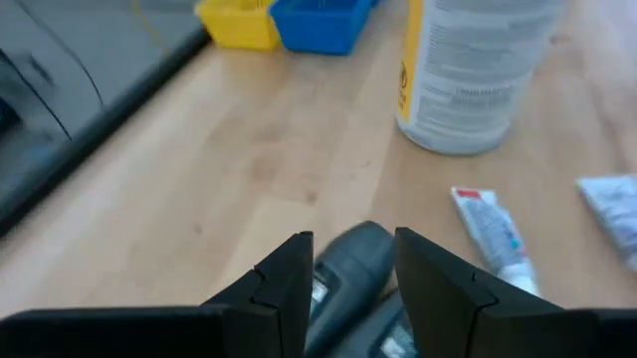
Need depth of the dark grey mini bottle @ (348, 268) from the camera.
18.9 centimetres
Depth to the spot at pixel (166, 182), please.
30.5 centimetres
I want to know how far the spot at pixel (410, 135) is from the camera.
30.4 centimetres
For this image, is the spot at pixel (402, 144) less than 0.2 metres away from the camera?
no
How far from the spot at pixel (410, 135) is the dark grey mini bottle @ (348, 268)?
16.4 centimetres
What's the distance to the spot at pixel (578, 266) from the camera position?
21.0 centimetres
